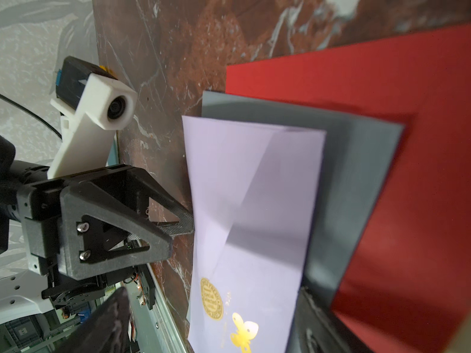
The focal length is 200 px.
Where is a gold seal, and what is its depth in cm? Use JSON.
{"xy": [210, 294], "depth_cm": 16.5}
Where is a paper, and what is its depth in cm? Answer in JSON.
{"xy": [254, 166], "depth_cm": 10.4}
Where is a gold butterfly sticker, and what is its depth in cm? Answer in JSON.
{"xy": [248, 328], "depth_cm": 13.2}
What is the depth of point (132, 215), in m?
0.141
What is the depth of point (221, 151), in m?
0.123
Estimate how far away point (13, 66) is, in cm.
43.9
